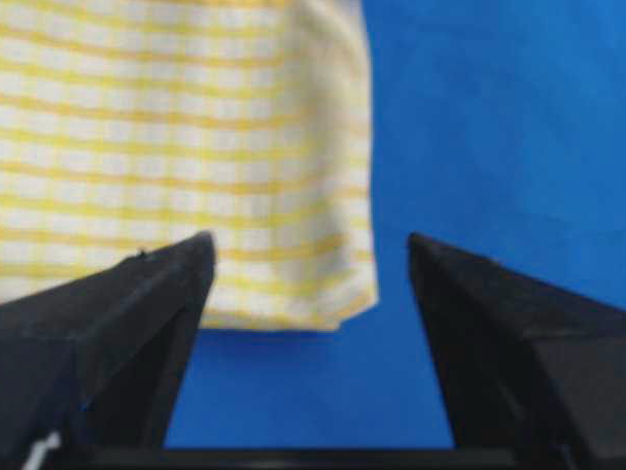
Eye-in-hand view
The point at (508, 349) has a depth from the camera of 0.10 metres.
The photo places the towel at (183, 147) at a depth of 0.25 metres.
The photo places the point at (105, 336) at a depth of 0.10 metres.
